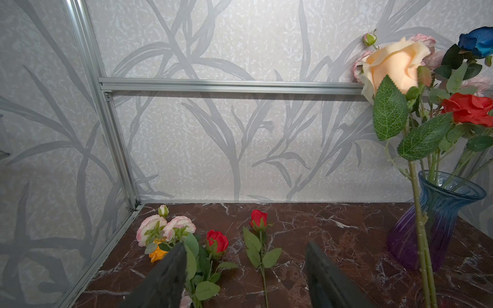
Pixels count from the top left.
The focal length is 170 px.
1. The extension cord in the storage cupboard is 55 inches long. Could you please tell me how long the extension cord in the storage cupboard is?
The extension cord is 55 inches long.
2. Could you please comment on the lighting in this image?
The lighting is rather dim and uneven, with the lower part of the scene in shadow.
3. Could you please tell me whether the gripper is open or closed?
The gripper appears to be open, with its dark fingers spread apart at the bottom of the view.
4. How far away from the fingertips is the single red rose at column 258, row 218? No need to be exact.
The gap is 445 mm.
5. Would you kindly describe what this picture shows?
Several flowers lie on a dark reddish-brown marbled surface beside a blue and purple glass vase of flowers, in front of pale walls with a grey leaf pattern and a metal frame.
